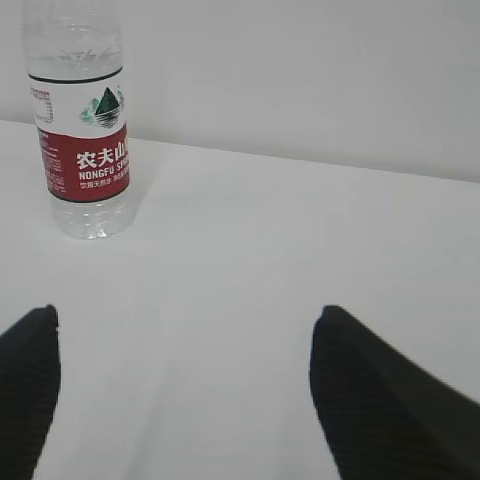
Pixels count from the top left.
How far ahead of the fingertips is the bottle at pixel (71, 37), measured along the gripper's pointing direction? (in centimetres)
22.4 centimetres
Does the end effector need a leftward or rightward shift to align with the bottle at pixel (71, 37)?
left
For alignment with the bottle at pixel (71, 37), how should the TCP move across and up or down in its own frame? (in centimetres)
6.4 centimetres left, 5.1 centimetres up
